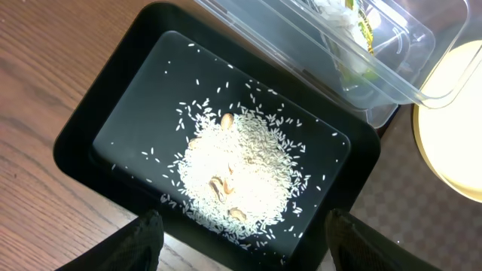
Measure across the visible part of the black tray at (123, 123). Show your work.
True size ≈ 19.3 cm
Opposite edges: (169, 232), (269, 65)
Size in the image = √((269 − 169)² + (232 − 65)²) = 195 px
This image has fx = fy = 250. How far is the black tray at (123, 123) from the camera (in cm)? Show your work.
Depth = focal length × true size ÷ size in the image = 250 × 19.3 ÷ 195 = 24.7 cm
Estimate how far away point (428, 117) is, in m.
0.282
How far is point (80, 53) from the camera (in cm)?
26.4
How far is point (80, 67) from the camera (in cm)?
26.3
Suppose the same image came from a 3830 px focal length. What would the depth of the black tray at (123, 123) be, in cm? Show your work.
Depth = focal length × true size ÷ size in the image = 3830 × 19.3 ÷ 195 = 379.1 cm
